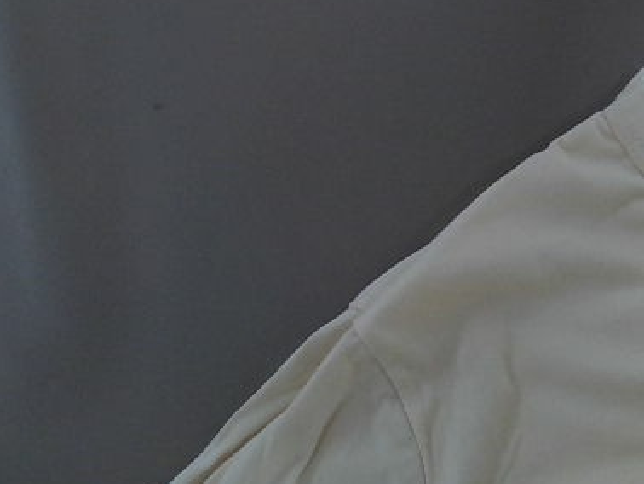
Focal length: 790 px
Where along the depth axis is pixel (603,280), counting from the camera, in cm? About 27.2 centimeters from the camera.
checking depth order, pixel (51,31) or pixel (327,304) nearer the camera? Looks like pixel (327,304).
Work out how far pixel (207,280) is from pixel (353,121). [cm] Close to 9.1 centimeters.
